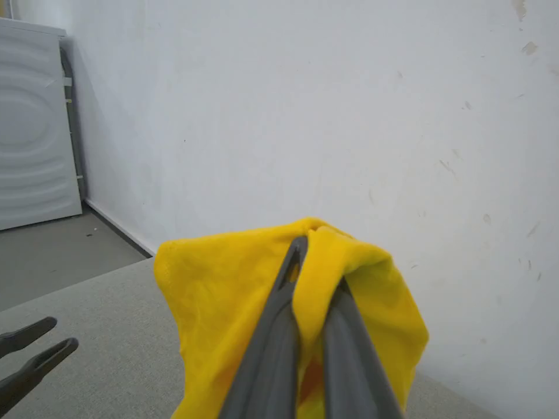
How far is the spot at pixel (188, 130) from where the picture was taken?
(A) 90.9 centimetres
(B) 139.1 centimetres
(A)
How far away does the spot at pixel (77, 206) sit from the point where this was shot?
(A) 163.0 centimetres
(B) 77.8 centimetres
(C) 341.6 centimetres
(A)
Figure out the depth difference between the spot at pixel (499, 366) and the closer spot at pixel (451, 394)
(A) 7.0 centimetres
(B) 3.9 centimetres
(A)
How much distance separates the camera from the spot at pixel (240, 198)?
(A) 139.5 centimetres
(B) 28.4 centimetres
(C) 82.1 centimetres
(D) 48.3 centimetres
(C)
